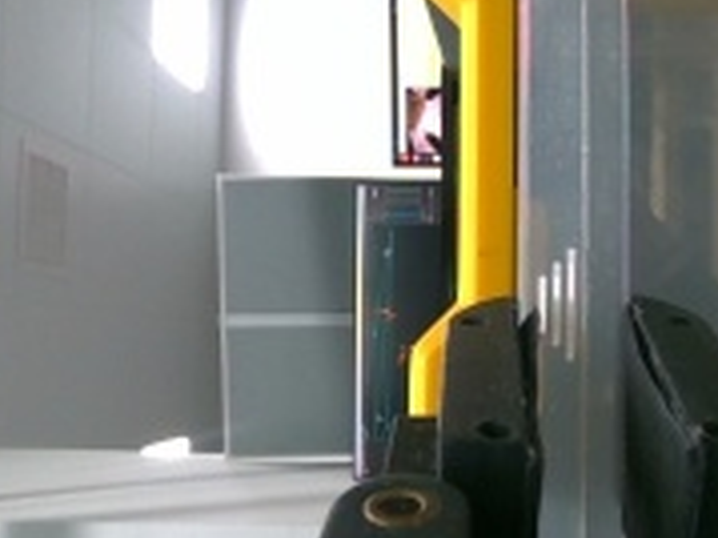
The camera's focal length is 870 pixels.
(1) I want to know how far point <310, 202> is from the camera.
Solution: That's 2.02 m.
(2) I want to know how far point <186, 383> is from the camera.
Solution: That's 3.57 m.
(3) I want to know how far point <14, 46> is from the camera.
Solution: That's 2.84 m.
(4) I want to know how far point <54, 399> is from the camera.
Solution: That's 2.86 m.
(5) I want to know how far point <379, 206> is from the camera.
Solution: That's 1.75 m.
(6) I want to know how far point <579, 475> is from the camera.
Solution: That's 0.09 m.
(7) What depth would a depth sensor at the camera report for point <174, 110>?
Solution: Approximately 3.67 m.
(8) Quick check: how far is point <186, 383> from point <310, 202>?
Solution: Straight line: 1.76 m.
